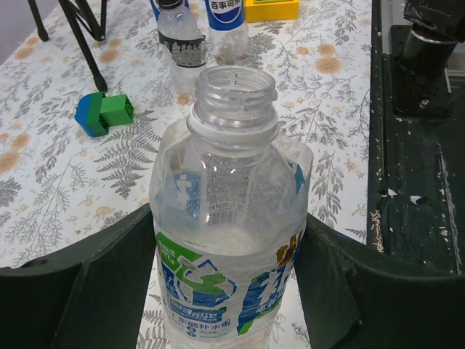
In a swap of the green block located at column 117, row 109 and the Pocari Sweat bottle located at column 228, row 38, is the green block located at column 117, row 109's trip across the image toward the left or right? Format: JSON
Answer:
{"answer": "right"}
To slide the Pocari Sweat bottle located at column 228, row 38 until it touches the green block located at column 117, row 109, which way, right or left, must the Pocari Sweat bottle located at column 228, row 38 be pushed as seen in the image? Format: JSON
Answer:
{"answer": "left"}
